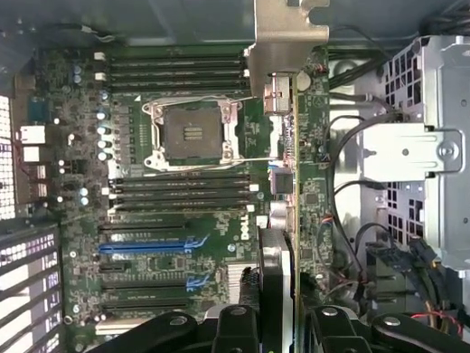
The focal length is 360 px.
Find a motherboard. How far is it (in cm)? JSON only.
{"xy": [160, 168], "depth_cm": 36.9}
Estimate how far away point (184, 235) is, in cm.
37.3
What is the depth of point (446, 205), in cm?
30.1
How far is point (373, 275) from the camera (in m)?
0.318
